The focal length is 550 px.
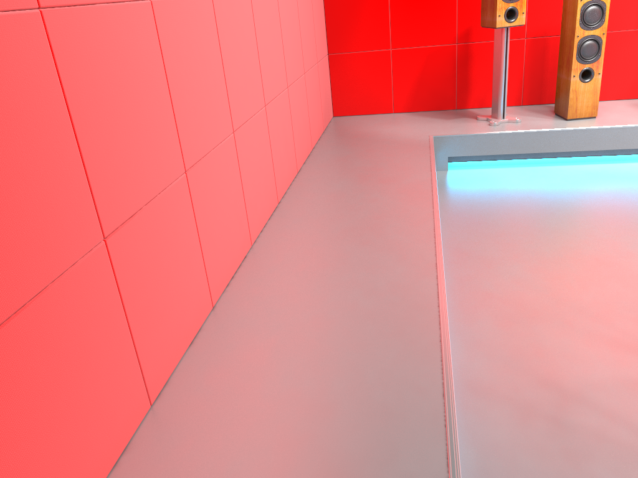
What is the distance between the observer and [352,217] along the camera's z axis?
2579 millimetres

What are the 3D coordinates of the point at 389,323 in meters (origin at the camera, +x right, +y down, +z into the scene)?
(0.22, 0.27, 1.75)

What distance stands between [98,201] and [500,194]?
8.63 feet

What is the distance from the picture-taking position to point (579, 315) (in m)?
2.12

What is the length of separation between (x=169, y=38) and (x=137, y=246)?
65cm

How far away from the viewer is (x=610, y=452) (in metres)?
1.52

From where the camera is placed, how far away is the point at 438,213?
8.26ft

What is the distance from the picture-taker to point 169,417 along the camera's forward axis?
145 cm

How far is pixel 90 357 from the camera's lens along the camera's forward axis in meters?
1.23

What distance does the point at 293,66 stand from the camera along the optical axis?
322 centimetres

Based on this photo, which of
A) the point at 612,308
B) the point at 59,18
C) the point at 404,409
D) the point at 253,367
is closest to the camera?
the point at 59,18

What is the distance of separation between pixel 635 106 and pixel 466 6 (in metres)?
1.41

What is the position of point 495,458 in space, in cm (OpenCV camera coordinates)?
(49, 61, 154)

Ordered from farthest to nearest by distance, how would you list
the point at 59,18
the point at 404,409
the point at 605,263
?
the point at 605,263, the point at 404,409, the point at 59,18

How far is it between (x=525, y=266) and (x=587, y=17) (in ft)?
6.50

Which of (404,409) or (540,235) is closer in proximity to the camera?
(404,409)

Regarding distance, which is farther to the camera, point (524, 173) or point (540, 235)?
point (524, 173)

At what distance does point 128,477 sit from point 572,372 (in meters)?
1.40

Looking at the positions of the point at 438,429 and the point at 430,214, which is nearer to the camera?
the point at 438,429

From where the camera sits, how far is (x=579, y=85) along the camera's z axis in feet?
12.1

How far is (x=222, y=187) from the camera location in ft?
6.73

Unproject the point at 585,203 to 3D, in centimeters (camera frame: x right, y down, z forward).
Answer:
(149, -20, 309)

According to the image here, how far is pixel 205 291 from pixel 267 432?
25.2 inches
